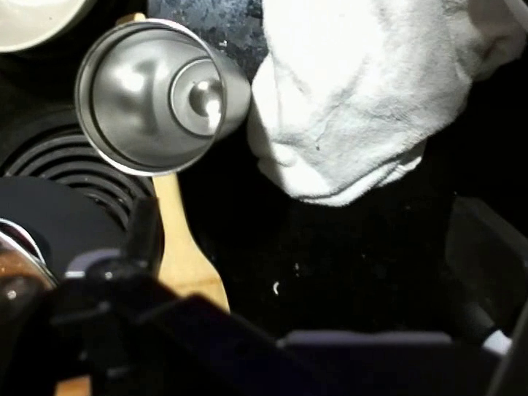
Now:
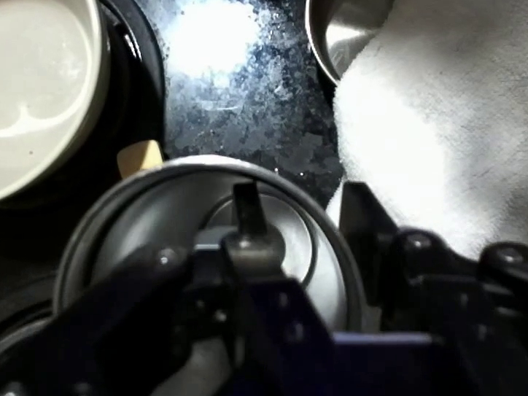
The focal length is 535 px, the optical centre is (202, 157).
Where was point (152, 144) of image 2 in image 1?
[139, 16]
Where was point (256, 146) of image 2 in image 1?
[212, 23]
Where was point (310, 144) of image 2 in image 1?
[250, 24]
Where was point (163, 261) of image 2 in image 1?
on the gripper
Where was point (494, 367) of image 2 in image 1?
on the gripper
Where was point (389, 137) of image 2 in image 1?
[294, 19]
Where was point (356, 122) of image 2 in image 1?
[275, 8]
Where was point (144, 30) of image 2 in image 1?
out of view
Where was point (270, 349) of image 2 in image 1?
on the gripper
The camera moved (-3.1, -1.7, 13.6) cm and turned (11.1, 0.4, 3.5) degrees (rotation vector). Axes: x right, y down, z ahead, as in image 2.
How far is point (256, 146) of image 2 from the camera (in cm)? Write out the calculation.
Match in image 1: (212, 23)
Lens distortion: small
Without the rotation = (212, 23) rotated by (-11.1, -0.4, -3.5) degrees = (203, 129)
Disparity in x = 203 − 256 = -53 px
Pixels from centre = 203 − 202 = 1 px
Depth = (focal length × move right − pixels from centre × move ahead) / disparity = (535 × (-3.1) − 1 × 13.6) / (-53) = (-1658.5 − 13.6) / (-53) = -1672.1 / (-53) = 31.5 cm
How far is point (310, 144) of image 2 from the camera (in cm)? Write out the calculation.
Match in image 1: (250, 24)
Lens distortion: small
Without the rotation = (250, 24) rotated by (-11.1, -0.4, -3.5) degrees = (240, 128)
Disparity in x = 240 − 310 = -70 px
Pixels from centre = 240 − 202 = 38 px
Depth = (focal length × move right − pixels from centre × move ahead) / disparity = (535 × (-3.1) − 38 × 13.6) / (-70) = (-1658.5 − 516.8) / (-70) = -2175.3 / (-70) = 31.1 cm
